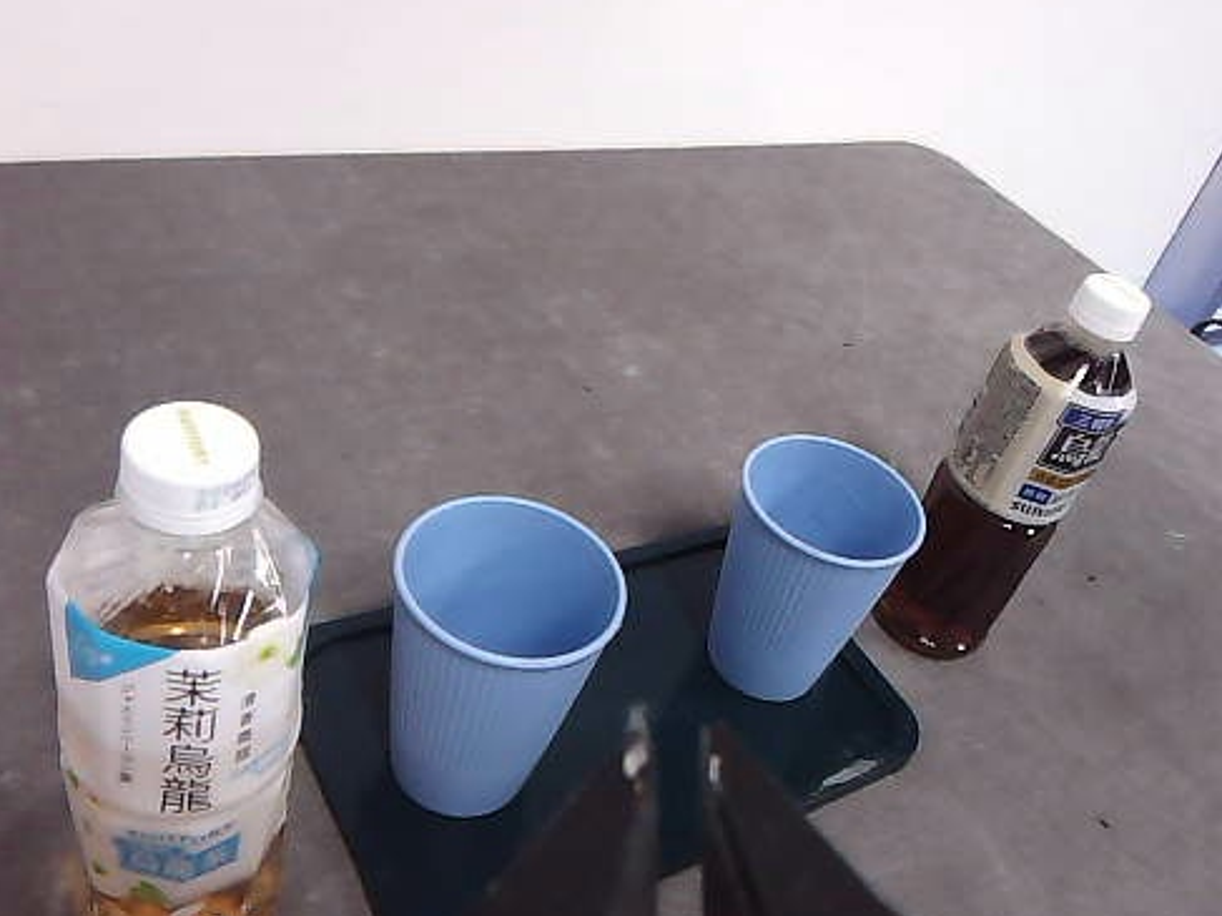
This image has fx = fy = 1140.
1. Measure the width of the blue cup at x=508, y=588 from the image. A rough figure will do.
Somewhere near 74 mm.
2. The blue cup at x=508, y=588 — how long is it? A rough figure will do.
Looks like 121 mm.
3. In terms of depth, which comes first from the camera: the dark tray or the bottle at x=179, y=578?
The bottle is closer to the camera.
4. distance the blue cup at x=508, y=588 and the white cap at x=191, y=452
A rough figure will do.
Around 195 mm.
